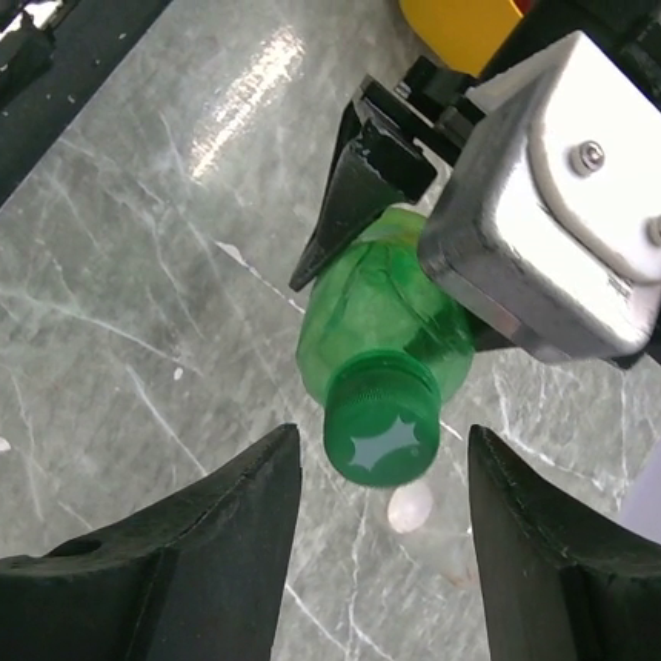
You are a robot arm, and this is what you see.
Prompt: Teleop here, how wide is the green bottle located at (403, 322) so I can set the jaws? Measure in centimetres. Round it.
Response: 6 cm

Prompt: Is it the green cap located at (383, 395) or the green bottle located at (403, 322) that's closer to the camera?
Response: the green cap

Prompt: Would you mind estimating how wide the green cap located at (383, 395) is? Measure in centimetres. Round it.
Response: 3 cm

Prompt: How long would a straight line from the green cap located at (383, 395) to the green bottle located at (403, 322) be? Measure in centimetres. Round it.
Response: 5 cm

